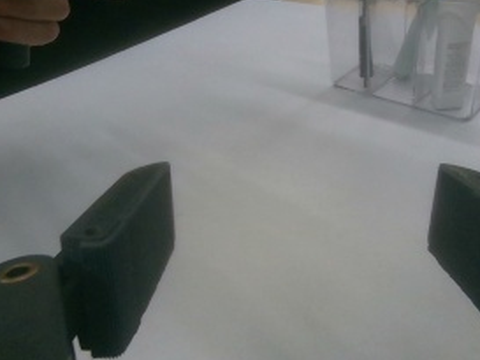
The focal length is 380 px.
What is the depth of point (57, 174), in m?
0.310
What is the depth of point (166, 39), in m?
0.541
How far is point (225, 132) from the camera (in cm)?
32.2
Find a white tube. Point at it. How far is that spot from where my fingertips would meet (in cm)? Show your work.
Where the fingertips would meet: pixel (296, 182), depth ≈ 11.2 cm
White tube: pixel (458, 9), depth ≈ 24.1 cm
Ahead = object depth - fingertip depth = 24.1 - 11.2 = 12.9 cm
Right of the fingertips ≈ 11.2 cm
Down from the fingertips ≈ -10.2 cm
Straight-line distance = sqrt(ahead^2 + right^2 + down^2) = sqrt(12.9^2 + 11.2^2 + (-10.2)^2) = 19.9 cm
